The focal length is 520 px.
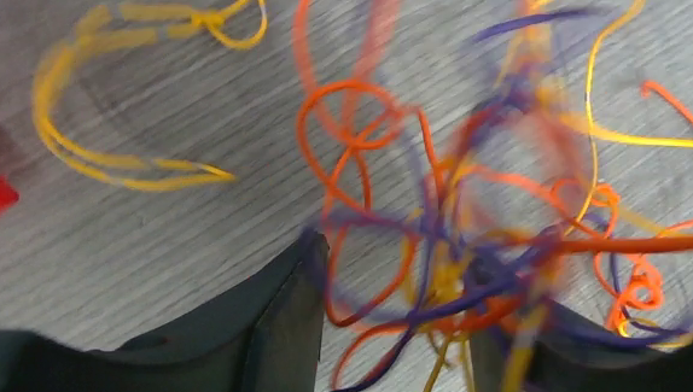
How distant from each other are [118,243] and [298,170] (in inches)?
2.15

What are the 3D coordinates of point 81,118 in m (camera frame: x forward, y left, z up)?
(0.148, 0.071, 0.021)

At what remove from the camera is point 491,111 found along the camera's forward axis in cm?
17.1

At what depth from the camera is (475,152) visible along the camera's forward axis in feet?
0.561

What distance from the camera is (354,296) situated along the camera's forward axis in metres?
0.171

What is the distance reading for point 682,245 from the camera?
0.196m

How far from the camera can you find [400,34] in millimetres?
161

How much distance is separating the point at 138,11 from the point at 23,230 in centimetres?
6.7

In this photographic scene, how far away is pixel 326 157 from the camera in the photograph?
163 millimetres

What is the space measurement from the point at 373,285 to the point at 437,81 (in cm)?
6.9

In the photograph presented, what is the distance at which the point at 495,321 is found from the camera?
0.086m

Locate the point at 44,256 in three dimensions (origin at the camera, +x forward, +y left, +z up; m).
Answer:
(0.152, 0.082, -0.016)

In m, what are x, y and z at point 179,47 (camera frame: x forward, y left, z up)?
(0.150, 0.046, 0.041)

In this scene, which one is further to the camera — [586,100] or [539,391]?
[586,100]

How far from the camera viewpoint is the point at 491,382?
0.289ft

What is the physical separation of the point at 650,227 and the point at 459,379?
0.311 feet

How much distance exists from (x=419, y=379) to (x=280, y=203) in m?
0.080

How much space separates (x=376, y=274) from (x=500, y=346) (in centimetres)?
9.1

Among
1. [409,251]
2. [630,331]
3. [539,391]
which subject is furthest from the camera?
[630,331]

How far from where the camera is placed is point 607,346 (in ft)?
0.230

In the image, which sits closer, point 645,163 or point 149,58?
point 149,58

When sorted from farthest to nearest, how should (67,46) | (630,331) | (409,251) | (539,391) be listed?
(630,331)
(409,251)
(67,46)
(539,391)
